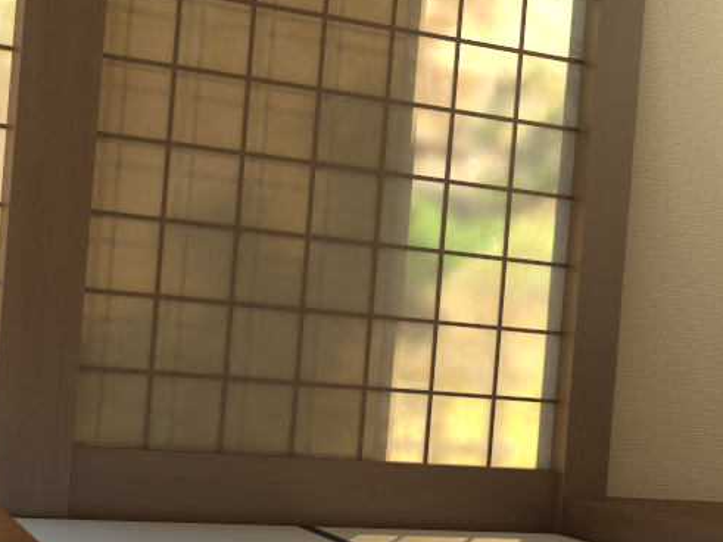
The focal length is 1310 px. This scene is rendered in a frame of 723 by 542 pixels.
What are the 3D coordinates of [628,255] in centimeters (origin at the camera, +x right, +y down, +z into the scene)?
(99, -5, 496)

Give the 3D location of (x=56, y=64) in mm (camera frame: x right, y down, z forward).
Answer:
(-941, -637, 4042)

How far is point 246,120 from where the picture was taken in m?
4.38

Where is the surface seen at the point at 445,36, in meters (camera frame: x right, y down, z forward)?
(0.29, -0.82, 4.69)

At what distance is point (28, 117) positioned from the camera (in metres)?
4.00

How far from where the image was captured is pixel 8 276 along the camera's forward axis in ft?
13.0

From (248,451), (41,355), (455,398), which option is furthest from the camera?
(455,398)

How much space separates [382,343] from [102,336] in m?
0.99

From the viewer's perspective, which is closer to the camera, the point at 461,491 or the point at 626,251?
the point at 461,491

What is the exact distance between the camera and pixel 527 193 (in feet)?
15.8

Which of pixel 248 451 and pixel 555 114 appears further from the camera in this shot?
pixel 555 114

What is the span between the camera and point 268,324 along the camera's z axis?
4391mm

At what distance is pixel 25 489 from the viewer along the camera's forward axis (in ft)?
13.0

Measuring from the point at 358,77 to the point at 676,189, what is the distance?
1.35 metres

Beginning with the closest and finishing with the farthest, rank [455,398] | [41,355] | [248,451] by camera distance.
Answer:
[41,355], [248,451], [455,398]

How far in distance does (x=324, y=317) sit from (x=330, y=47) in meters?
0.92

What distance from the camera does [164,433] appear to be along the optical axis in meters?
4.23

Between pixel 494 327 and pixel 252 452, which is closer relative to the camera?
pixel 252 452

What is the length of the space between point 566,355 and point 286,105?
1.37m

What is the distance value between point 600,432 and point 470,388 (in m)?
0.52

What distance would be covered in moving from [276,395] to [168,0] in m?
1.34

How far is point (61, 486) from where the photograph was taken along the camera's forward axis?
3.99 m

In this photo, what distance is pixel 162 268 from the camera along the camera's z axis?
4248 mm
